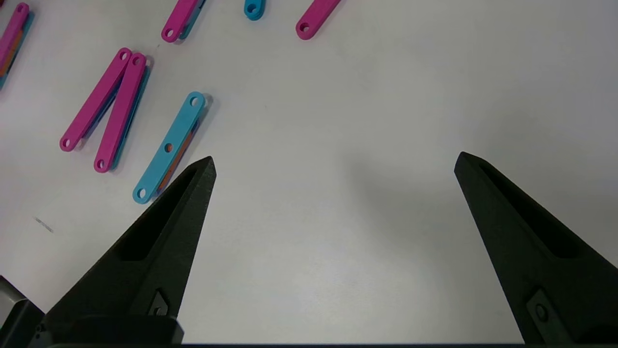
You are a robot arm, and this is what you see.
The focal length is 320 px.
is the spot at x=354, y=188 further away than 60 centimetres from cam
(A) Yes
(B) No
B
How far is the spot at x=187, y=311 from me, looking through this camera?
(A) 53.8 centimetres
(B) 27.5 centimetres
B
Seen from the camera, which is farther off, the spot at x=404, y=253 or the spot at x=172, y=172?
(A) the spot at x=172, y=172
(B) the spot at x=404, y=253
A
Distance between the spot at x=187, y=311 and the spot at x=414, y=328 please
(A) 19.1 centimetres
(B) 31.5 centimetres
A
Distance between the spot at x=592, y=309 and the spot at x=404, y=253 please
(A) 4.7 centimetres
(B) 17.3 centimetres
(C) 9.0 centimetres
B
Tell me the distance from the viewpoint to the spot at x=592, y=309.
(A) 6.4 centimetres
(B) 9.8 centimetres
A
Along the camera's depth axis, how much farther is the spot at x=139, y=210 than the spot at x=414, y=328?
(A) 8.5 centimetres
(B) 18.4 centimetres
(C) 5.8 centimetres
(D) 12.5 centimetres
A
